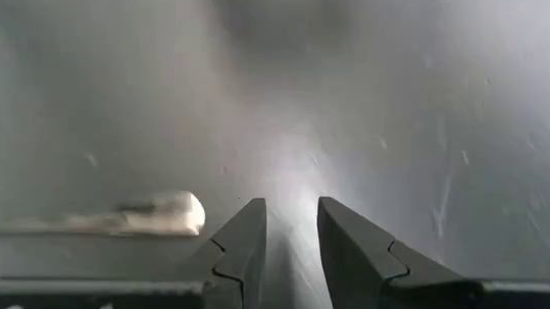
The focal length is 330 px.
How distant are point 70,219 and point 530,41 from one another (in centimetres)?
25.6

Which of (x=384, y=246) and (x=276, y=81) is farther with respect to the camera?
(x=276, y=81)

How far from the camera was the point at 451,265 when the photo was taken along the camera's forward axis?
0.143 m

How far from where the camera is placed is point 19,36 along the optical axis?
0.164 m

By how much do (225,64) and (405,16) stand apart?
108 mm

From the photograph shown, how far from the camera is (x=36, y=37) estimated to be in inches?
6.49

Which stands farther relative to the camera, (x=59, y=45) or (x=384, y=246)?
(x=59, y=45)

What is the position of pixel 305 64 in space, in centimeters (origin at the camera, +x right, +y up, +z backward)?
(1.6, 4.7, -17.3)

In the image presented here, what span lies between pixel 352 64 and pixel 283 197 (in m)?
0.081

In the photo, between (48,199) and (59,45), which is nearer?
(48,199)

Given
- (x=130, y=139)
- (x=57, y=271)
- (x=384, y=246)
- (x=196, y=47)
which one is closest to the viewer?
(x=384, y=246)

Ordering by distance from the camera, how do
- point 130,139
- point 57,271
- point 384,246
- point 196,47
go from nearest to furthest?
point 384,246, point 57,271, point 130,139, point 196,47

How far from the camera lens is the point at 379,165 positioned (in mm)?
157

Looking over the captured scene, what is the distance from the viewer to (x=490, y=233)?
150 millimetres

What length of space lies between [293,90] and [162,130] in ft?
0.219

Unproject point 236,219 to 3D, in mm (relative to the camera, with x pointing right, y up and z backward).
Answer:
(-10, -17, -86)

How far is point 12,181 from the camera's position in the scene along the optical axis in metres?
0.138

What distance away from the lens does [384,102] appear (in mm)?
169

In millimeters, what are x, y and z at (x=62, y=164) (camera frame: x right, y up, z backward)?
(-95, -5, -143)

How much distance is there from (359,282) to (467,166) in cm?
11.8

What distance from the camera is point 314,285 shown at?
0.135 m

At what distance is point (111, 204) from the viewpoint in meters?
0.139

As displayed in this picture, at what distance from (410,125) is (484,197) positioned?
0.046 m
